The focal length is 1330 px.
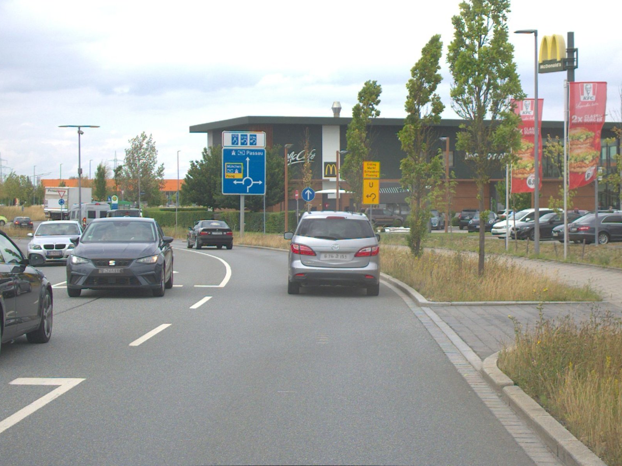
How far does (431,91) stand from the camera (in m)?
37.8

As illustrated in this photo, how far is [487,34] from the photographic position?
26.6 meters

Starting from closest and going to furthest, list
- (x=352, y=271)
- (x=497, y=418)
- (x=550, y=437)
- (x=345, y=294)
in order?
(x=550, y=437), (x=497, y=418), (x=352, y=271), (x=345, y=294)

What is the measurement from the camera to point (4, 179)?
216 ft

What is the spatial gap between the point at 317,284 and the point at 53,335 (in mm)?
9689

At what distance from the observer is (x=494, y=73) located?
2648 centimetres

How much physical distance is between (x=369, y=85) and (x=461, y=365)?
3319 centimetres

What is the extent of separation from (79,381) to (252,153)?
207 ft

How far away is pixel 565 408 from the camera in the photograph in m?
9.72

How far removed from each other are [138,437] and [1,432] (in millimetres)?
980

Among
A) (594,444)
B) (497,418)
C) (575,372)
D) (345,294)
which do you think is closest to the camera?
(594,444)

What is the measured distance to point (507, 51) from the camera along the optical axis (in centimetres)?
2636

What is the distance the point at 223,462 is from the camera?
27.2 feet

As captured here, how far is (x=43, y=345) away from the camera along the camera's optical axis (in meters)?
15.3

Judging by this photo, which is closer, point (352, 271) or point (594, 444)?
point (594, 444)

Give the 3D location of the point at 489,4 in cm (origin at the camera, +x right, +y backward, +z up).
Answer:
(356, -2658, 454)

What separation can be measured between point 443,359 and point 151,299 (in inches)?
382

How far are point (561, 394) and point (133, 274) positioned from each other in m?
13.9

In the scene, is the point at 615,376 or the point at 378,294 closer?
the point at 615,376

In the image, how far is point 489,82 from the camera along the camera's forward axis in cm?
2635

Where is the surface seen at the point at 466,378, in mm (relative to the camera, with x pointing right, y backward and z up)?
(1484, -12761, -1385)

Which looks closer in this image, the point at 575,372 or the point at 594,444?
the point at 594,444

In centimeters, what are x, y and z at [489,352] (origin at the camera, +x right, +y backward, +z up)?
(201, -1504, -134)
